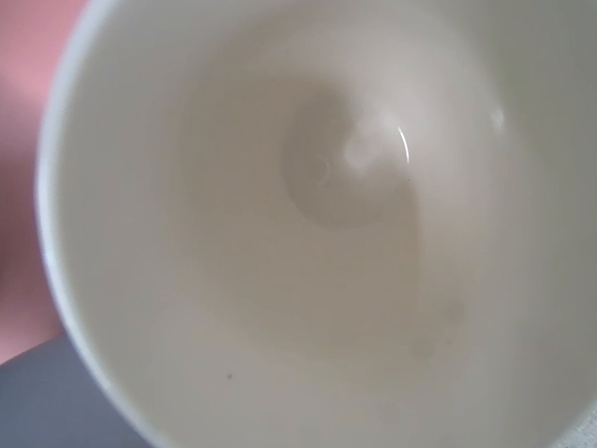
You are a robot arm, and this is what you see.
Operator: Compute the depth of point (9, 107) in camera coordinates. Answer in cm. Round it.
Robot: 16 centimetres
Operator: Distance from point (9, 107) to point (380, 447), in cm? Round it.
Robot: 18 centimetres
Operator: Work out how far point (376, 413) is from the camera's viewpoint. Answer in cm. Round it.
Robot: 8 centimetres
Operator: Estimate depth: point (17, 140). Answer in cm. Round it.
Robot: 17 centimetres
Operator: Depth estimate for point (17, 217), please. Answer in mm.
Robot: 174 millimetres
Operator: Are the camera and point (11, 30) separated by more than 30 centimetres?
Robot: Nope
